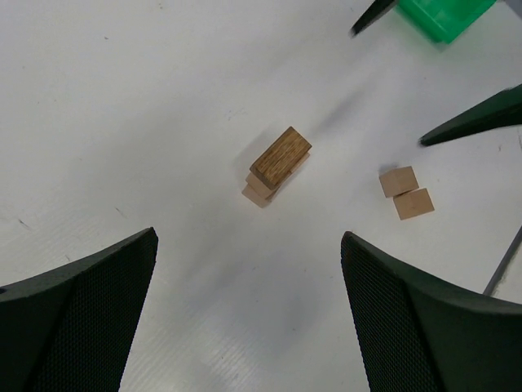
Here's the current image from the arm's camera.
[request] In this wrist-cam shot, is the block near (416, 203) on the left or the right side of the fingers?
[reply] Right
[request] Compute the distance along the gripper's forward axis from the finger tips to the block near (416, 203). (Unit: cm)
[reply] 16cm
